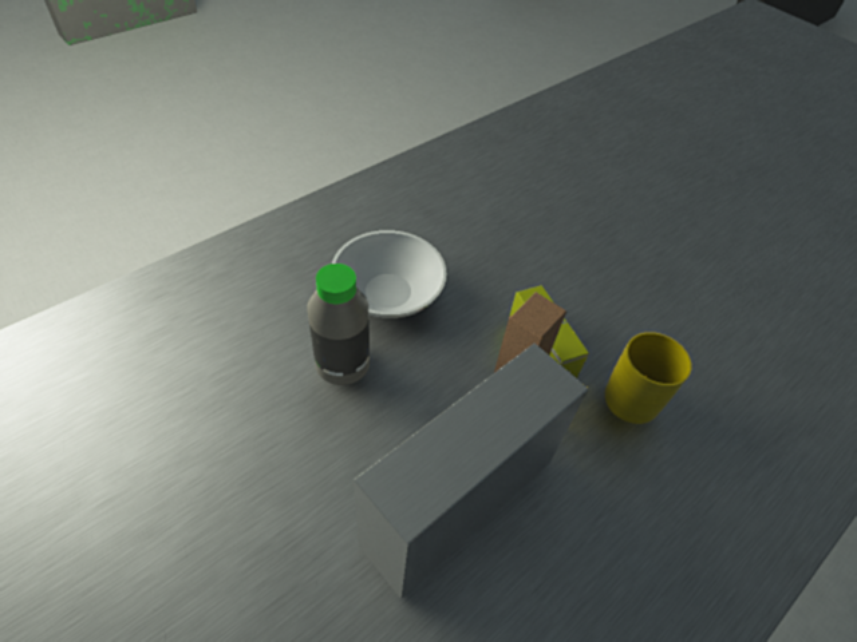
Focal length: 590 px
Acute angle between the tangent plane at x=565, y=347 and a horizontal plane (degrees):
0 deg
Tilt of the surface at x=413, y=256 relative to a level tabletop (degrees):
44 deg
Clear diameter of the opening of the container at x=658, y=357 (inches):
2 inches
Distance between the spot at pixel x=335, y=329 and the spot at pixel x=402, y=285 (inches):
6 inches
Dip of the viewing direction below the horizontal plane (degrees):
51 deg
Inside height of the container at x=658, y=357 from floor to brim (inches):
2 inches
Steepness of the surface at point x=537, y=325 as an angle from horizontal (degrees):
1 deg
